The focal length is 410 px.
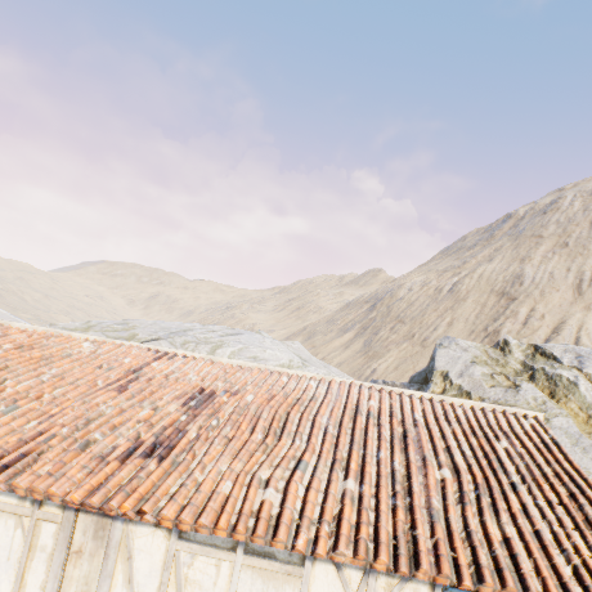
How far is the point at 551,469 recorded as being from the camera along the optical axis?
528 centimetres

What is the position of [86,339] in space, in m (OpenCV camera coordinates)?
(-4.11, 0.91, 8.56)

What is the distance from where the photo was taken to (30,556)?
4.94 m

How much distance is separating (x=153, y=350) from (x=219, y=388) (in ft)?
6.61

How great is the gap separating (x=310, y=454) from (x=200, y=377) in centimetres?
279

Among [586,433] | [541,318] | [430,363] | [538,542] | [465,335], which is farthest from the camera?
[465,335]

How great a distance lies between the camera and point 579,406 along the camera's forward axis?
12013 millimetres

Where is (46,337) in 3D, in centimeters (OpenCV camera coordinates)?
(-474, 85, 835)

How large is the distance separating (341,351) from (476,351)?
34.8 meters

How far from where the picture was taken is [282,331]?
260 ft

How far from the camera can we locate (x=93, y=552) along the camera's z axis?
4.78 m

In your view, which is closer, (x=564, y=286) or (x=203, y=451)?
(x=203, y=451)

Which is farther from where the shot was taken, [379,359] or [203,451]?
[379,359]

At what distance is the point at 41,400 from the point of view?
5.82 meters

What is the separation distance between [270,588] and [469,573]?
219 cm

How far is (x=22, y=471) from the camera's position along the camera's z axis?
4.37m

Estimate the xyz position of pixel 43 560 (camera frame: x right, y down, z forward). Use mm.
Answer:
(-2918, 3103, 4910)

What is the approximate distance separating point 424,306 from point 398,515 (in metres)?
49.9

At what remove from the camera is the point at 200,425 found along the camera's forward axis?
18.3 ft

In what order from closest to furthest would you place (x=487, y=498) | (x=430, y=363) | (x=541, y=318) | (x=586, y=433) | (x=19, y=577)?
(x=487, y=498)
(x=19, y=577)
(x=586, y=433)
(x=430, y=363)
(x=541, y=318)

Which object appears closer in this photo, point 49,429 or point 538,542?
point 538,542

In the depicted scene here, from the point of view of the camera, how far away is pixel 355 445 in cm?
534

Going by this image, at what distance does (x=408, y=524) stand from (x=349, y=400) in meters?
2.84
